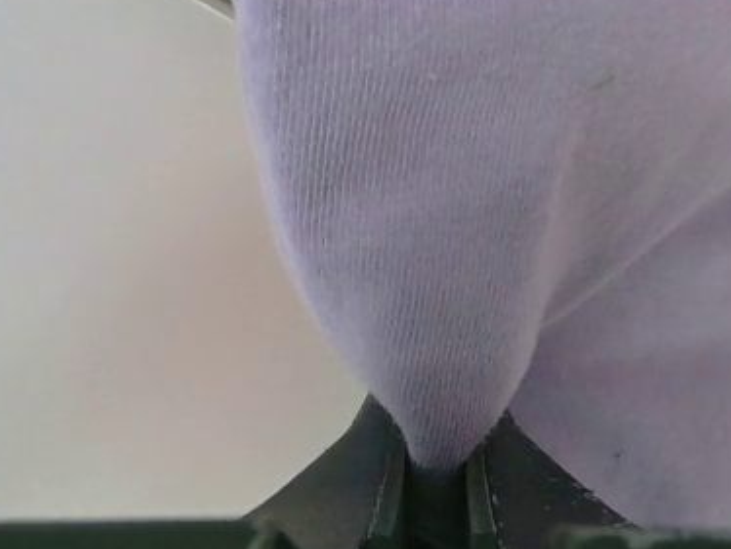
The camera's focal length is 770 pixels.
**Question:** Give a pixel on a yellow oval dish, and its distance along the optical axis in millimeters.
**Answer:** There isn't a yellow oval dish in this view.

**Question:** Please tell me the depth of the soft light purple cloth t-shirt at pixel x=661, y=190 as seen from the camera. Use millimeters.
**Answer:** The soft light purple cloth t-shirt at pixel x=661, y=190 sits about 127 millimeters away.

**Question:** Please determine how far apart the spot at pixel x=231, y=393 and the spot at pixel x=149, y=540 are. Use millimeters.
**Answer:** Close to 390 millimeters.

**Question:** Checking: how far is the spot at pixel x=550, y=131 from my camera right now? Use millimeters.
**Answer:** 100 millimeters or so.

